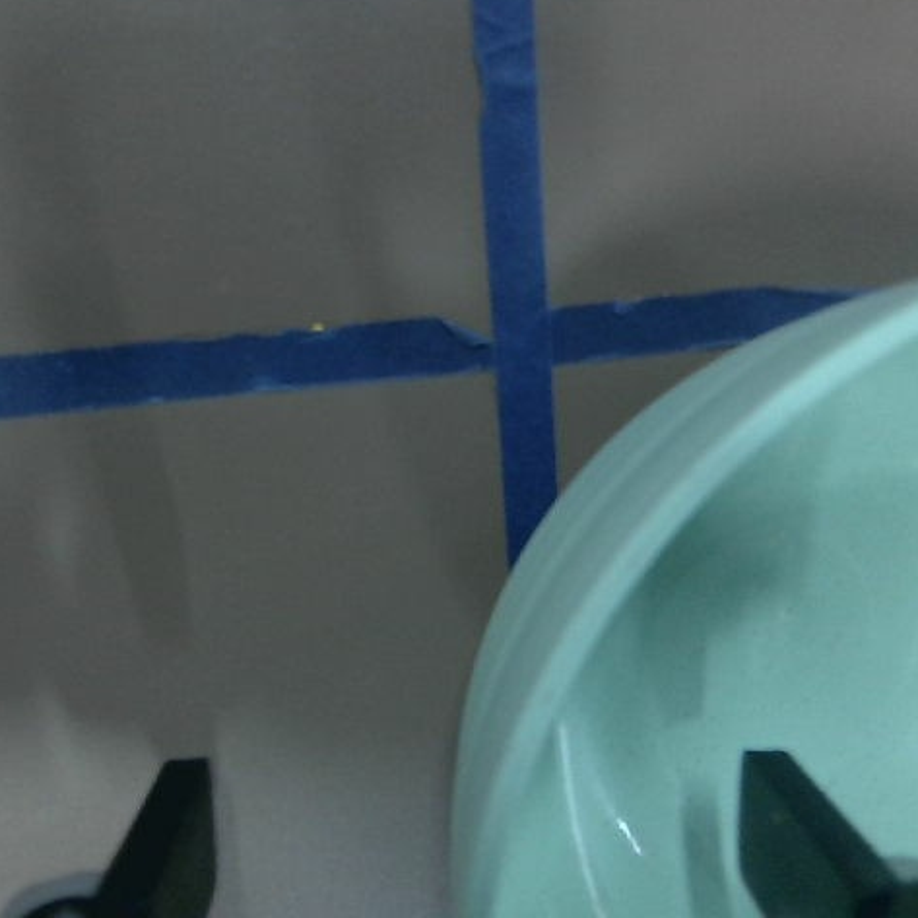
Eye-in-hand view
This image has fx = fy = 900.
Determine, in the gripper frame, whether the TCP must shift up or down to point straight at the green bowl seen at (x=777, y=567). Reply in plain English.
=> It's up in the gripper's frame.
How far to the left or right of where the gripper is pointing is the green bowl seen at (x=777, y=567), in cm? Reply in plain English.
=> It's 5.8 cm right.
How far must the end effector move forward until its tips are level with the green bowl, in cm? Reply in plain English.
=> Approx. 1.3 cm.
